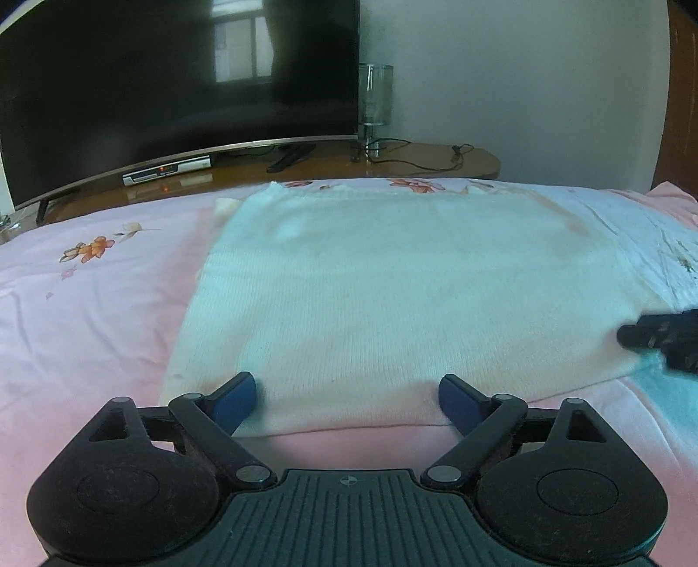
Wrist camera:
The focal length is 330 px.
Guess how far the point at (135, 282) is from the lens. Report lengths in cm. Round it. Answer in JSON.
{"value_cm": 21}

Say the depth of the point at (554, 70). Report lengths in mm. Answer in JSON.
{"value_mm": 830}

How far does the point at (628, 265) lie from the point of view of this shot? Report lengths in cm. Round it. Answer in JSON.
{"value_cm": 25}

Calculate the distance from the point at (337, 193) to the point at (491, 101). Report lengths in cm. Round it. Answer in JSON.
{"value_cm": 98}

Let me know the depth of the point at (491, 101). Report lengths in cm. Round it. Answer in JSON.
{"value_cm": 92}

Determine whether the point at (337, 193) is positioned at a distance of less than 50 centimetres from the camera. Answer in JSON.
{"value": true}

